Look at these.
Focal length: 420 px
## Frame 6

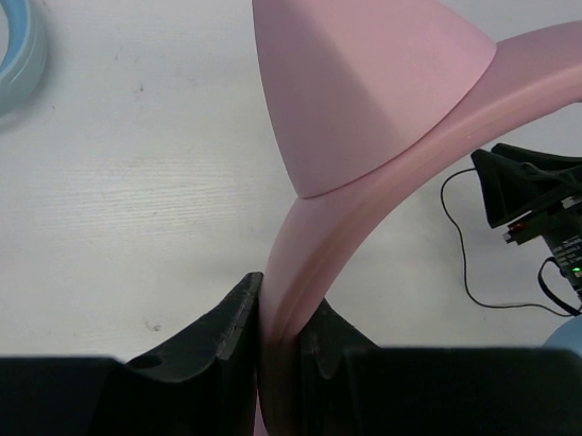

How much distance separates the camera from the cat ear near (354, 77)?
The depth is 8.4 cm.
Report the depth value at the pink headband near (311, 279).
9.5 cm.
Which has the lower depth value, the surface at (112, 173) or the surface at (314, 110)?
The closer one is the surface at (314, 110).
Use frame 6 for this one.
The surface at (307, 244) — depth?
Its depth is about 9.5 cm.
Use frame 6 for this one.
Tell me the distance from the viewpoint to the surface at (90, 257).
Close to 45.9 cm.
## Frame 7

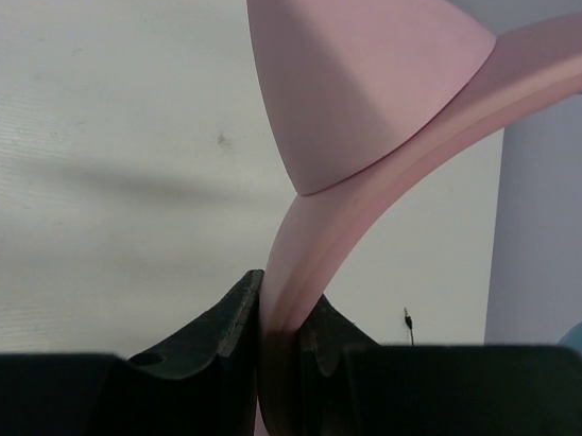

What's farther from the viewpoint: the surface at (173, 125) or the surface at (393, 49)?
The surface at (173, 125), by depth.
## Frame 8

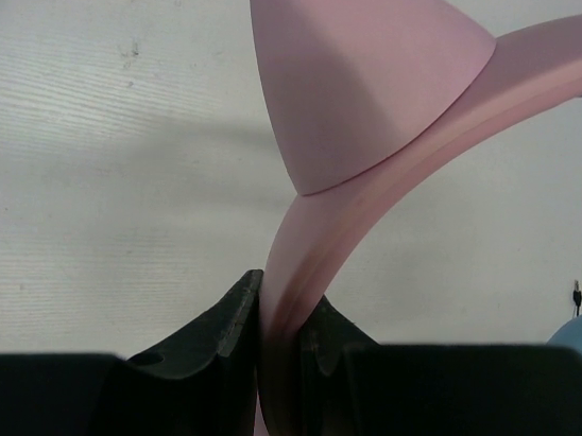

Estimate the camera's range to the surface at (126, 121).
That's 30.2 cm.
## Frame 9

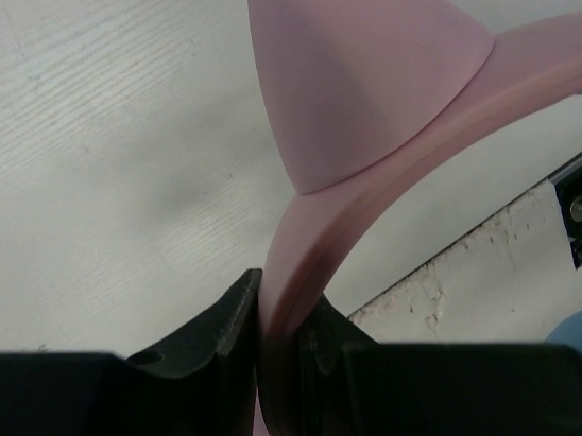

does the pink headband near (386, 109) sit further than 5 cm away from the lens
Yes
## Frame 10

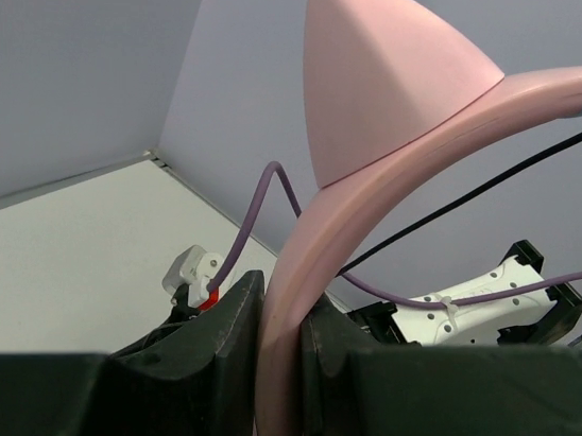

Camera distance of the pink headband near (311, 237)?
The camera is 9.8 cm from the pink headband near (311, 237).
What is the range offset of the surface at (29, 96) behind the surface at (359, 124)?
It's 59.4 cm deeper.
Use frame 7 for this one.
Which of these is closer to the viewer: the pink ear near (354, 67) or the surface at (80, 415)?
The surface at (80, 415) sits closer.
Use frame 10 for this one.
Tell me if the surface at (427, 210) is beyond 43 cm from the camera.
Yes
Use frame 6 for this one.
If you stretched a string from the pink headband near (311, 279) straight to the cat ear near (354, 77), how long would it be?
That's roughly 4.4 cm.
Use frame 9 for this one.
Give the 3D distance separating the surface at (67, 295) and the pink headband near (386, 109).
Around 30.1 cm.
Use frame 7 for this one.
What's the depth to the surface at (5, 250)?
Close to 31.2 cm.
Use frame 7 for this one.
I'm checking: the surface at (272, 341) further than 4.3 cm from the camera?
Yes
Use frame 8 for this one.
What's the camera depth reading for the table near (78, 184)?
Close to 29.6 cm.
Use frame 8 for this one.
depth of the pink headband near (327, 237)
Its depth is about 9.3 cm.
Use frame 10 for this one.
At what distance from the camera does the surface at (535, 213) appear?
That's 75.7 cm.
